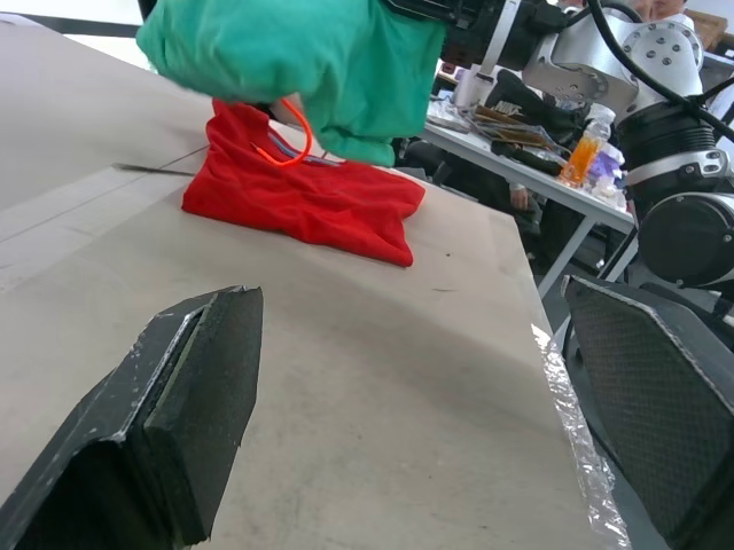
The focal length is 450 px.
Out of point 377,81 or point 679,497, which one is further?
point 377,81

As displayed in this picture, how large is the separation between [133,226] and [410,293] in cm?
21.2

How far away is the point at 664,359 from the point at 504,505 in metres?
0.181

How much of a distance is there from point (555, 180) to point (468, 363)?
1.004m

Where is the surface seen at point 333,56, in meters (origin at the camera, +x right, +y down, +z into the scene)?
(-0.022, -0.134, 0.280)

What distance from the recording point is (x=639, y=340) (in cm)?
7.4

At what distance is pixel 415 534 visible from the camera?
191mm

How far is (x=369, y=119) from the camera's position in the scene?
335 millimetres

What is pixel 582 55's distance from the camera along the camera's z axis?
313mm

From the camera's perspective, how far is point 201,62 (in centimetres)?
27.7

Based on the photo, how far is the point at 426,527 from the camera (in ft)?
0.639

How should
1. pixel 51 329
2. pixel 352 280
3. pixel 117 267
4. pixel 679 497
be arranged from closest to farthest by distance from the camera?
1. pixel 679 497
2. pixel 51 329
3. pixel 117 267
4. pixel 352 280

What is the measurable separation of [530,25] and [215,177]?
26.6cm

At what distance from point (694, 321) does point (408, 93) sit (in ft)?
0.945

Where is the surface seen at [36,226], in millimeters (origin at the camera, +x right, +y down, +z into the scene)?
(-213, -30, 286)

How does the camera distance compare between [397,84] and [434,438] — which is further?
[397,84]

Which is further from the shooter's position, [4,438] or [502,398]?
[502,398]

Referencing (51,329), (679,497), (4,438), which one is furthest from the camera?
(51,329)

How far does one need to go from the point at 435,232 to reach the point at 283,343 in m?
0.284

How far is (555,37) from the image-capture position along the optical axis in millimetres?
321

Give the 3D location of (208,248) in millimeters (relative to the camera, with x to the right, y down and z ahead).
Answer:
(-116, -18, 327)

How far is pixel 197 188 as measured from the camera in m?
0.358

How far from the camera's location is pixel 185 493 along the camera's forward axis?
63mm
